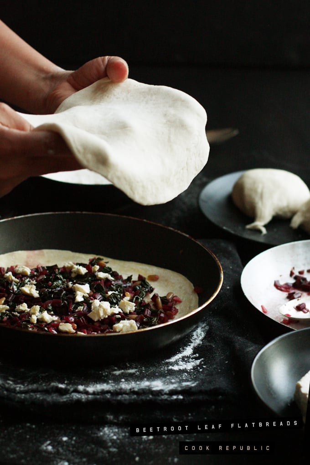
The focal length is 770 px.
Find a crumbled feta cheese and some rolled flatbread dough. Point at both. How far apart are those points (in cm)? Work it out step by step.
Crumbled feta cheese: at (101, 310), depth ≈ 82.4 cm
Rolled flatbread dough: at (133, 136), depth ≈ 78.6 cm
Difference across the image ≈ 18.5 cm
Depth difference = 82.4 - 78.6 = 3.8 cm
Distance = √(difference across the image² + depth difference²) = √(18.5² + 3.8²) = 18.9 cm
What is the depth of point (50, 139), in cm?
72.8
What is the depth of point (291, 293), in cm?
92.5
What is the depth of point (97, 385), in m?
0.766
